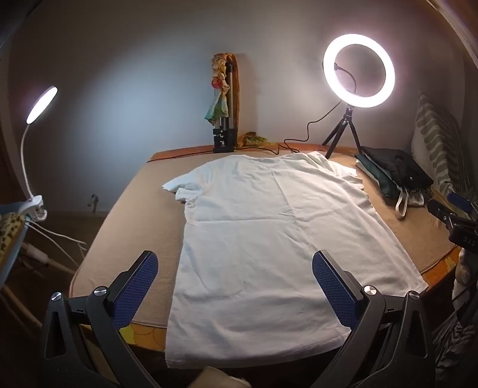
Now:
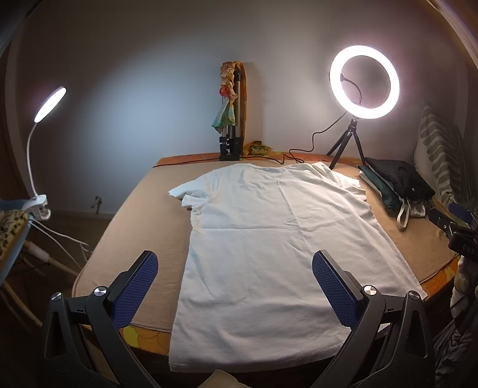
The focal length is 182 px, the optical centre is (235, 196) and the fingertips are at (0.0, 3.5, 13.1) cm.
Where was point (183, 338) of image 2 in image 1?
[178, 334]
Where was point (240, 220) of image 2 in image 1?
[234, 212]
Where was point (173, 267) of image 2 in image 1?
[166, 262]
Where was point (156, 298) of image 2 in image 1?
[150, 293]
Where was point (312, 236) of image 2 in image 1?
[308, 226]
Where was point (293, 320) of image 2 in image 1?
[289, 313]
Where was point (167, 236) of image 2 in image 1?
[160, 230]
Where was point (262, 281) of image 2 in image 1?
[257, 273]
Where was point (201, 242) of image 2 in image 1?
[195, 235]
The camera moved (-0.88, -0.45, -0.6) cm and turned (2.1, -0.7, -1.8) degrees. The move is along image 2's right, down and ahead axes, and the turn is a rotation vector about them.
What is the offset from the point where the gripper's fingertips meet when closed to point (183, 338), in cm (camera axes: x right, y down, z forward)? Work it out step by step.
Same point in image 1: (178, 334)
Lens distortion: too large to triangulate
Depth by eye ~ 17.0 cm
Right of the camera ~ -6.5 cm
Down from the camera ~ 17.8 cm
Offset = (right, down, depth) - fingertips = (-6.5, 17.8, 17.0) - (0.0, 3.5, 13.1) = (-6.5, 14.3, 3.9) cm
Is that point where the fingertips would close? no
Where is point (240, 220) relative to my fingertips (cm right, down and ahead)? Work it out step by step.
Same point in image 1: (234, 212)
Lens distortion: small
Without the rotation = (234, 212) rotated by (-2.1, 0.7, 1.8) degrees = (236, 219)
Shift in x = 236 - 240 = -4 px, too small to triangulate
Depth by eye ~ 35.4 cm
Right of the camera = (x - centre x) * depth / focal length = (240 - 235) * 35.4 / 182 = 1.0 cm
Down from the camera = (y - centre y) * depth / focal length = (220 - 196) * 35.4 / 182 = 4.7 cm
Offset = (right, down, depth) - fingertips = (1.0, 4.7, 35.4) - (0.0, 3.5, 13.1) = (1.0, 1.2, 22.3) cm
Is that point where the fingertips would close? no
